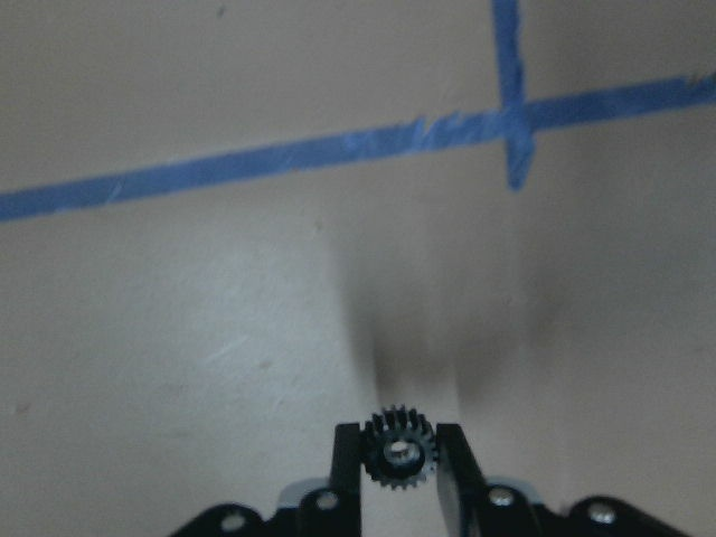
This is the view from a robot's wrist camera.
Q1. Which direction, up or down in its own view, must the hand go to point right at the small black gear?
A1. Up

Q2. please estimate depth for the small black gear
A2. 14.9cm

